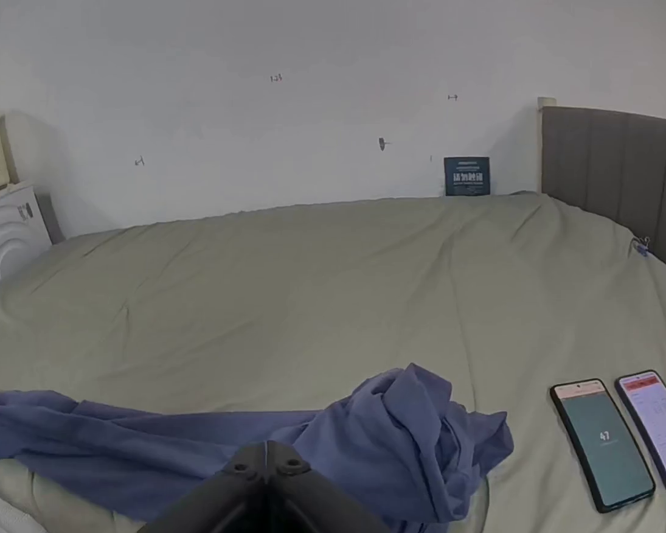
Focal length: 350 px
depth of the point at column 252, row 342
Answer in a sentence. It's roughly 46.9 centimetres from the lens.
Which sits further from the lens, the point at column 307, row 212 or the bed at pixel column 312, row 285? Answer in a sentence. If it isn't there, say "absent". The point at column 307, row 212 is farther.
I'd like the distance from the camera to the point at column 103, row 69. Tell me briefly. Around 109.4 centimetres.
